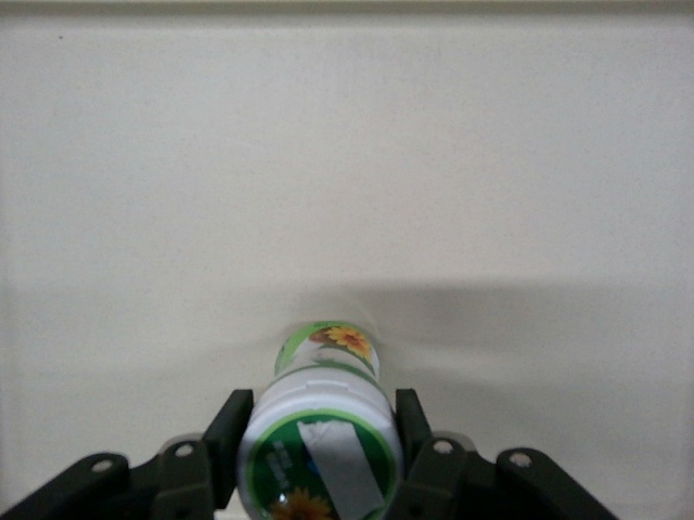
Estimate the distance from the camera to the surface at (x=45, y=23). 19.8 cm
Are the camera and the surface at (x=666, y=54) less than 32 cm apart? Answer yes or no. Yes
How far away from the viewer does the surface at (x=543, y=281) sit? 20.9 cm
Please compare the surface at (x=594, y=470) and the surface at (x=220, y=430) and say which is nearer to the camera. The surface at (x=220, y=430)
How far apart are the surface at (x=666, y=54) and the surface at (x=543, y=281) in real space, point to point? 12.1 cm
